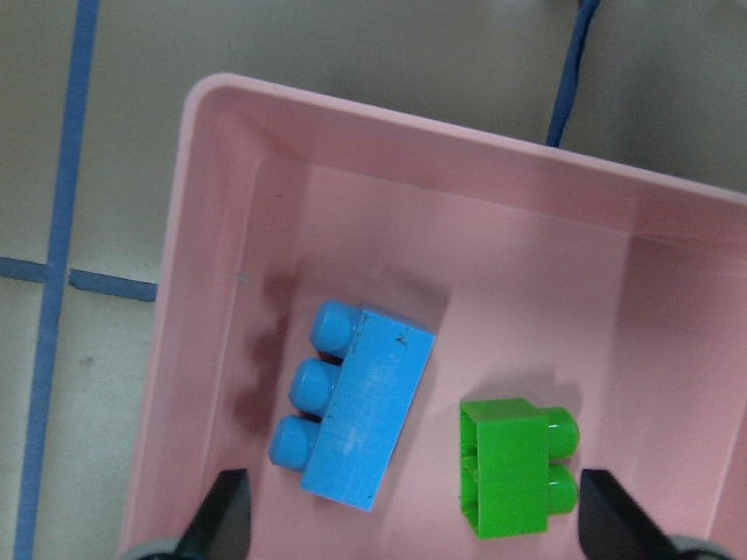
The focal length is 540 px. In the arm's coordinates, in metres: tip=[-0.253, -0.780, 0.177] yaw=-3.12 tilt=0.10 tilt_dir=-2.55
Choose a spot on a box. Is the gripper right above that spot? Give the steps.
Box: pixel (577, 282)
Where the gripper would land: (383, 381)
Offset right in the image ≈ 0.119 m
Offset up in the image ≈ 0.045 m
Image right, in the arm's axes = (cos(yaw), sin(yaw)) = (cos(-3.12), sin(-3.12)) = (-1.000, -0.022)
Image up, in the arm's axes = (-sin(yaw), cos(yaw)) = (0.022, -1.000)
Move = offset right * image right + offset up * image up = 0.119 * (-1.000, -0.022) + 0.045 * (0.022, -1.000) = (-0.118, -0.048) m
New position = tip + move = (-0.253, -0.780) + (-0.118, -0.048) = (-0.371, -0.828) m
Distance to move = sqrt((-0.118)^2 + (-0.048)^2) = 0.127 m
Lined up (within 0.02 m)? 0.127 >= 0.02, so no
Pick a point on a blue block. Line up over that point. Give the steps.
Blue block: pixel (358, 399)
Where the gripper would land: (383, 381)
Offset right in the image ≈ -0.013 m
Offset up in the image ≈ -0.009 m
Image right, in the arm's axes = (cos(yaw), sin(yaw)) = (cos(-3.12), sin(-3.12)) = (-1.000, -0.022)
Image up, in the arm's axes = (-sin(yaw), cos(yaw)) = (0.022, -1.000)
Move = offset right * image right + offset up * image up = -0.013 * (-1.000, -0.022) + (-0.009) * (0.022, -1.000) = (0.013, 0.009) m
New position = tip + move = (-0.253, -0.780) + (0.013, 0.009) = (-0.240, -0.771) m
Distance to move = sqrt(0.013^2 + 0.009^2) = 0.016 m
Already lined up (within 0.02 m)? 0.016 < 0.02, so yes
